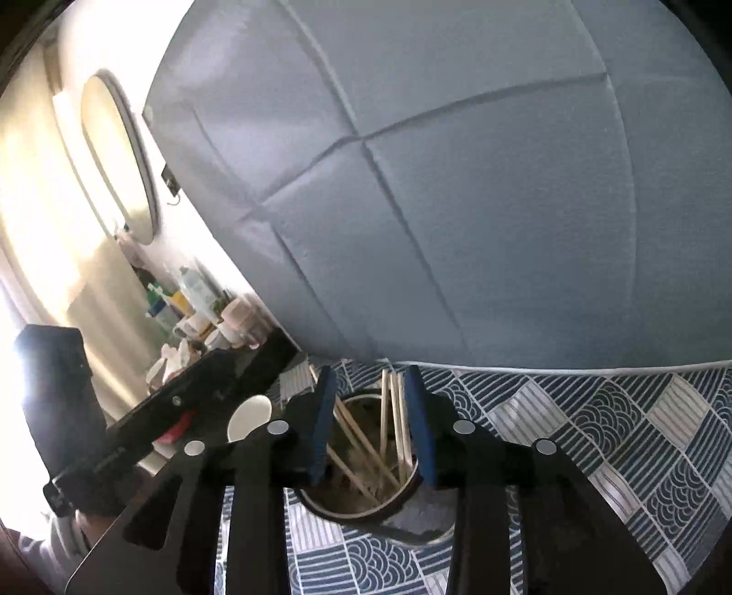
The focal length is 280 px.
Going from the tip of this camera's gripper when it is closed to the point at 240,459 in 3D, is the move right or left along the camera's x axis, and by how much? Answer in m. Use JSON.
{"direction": "left", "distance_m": 0.037}

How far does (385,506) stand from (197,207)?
517 mm

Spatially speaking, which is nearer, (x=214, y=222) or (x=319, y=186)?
(x=319, y=186)

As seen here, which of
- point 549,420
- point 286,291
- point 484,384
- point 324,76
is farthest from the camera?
point 286,291

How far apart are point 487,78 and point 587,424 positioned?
337 millimetres

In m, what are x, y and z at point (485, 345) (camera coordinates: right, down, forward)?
(0.146, 0.050, 0.318)

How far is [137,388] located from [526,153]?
1.222 metres

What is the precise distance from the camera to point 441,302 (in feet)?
0.992

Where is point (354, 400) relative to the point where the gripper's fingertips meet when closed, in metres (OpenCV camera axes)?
(-0.010, 0.039, 0.085)

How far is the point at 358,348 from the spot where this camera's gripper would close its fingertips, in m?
0.343

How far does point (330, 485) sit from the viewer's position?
0.190 m

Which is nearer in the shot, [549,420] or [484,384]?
[549,420]

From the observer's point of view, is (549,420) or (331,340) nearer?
(549,420)

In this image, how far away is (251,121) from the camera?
0.795 ft

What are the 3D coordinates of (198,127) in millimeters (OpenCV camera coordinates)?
(-228, -243, 279)

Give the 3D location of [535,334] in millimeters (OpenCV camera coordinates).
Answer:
(184, 33, 265)

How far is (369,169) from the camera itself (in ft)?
0.750

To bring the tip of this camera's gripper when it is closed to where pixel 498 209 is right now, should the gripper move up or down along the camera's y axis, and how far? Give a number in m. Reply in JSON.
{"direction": "up", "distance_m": 0.111}

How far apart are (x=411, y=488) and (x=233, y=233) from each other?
435 millimetres

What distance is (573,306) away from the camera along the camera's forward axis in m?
0.215

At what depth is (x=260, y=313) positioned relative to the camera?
565 mm

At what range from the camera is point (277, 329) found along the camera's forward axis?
1.919 feet

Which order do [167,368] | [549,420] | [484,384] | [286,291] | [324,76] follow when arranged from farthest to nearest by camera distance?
[167,368]
[286,291]
[484,384]
[549,420]
[324,76]

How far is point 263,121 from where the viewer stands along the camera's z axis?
0.778 ft

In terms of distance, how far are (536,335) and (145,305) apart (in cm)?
116.1

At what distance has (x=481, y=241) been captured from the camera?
0.739ft

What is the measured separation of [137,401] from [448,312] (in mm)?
1115
